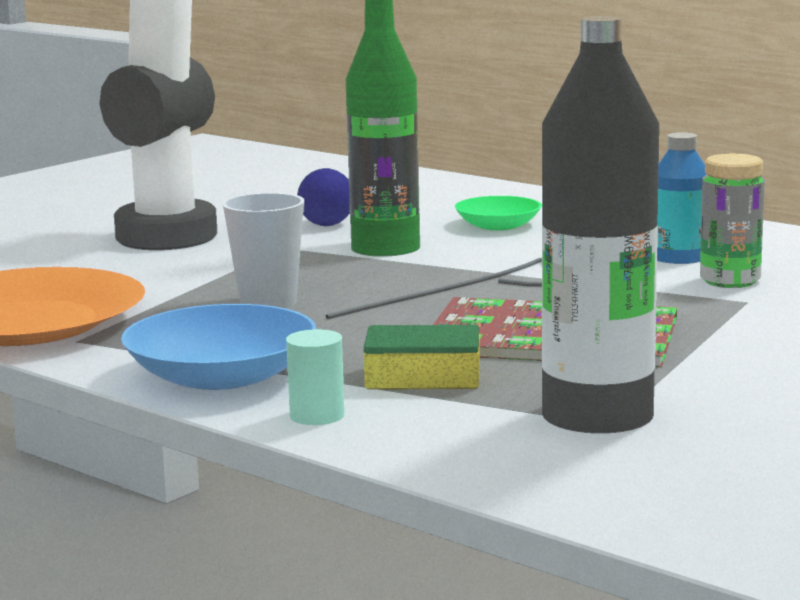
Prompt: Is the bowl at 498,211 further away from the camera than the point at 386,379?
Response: yep

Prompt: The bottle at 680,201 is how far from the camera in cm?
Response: Estimated at 174 cm.

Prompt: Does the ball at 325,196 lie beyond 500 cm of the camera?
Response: nope

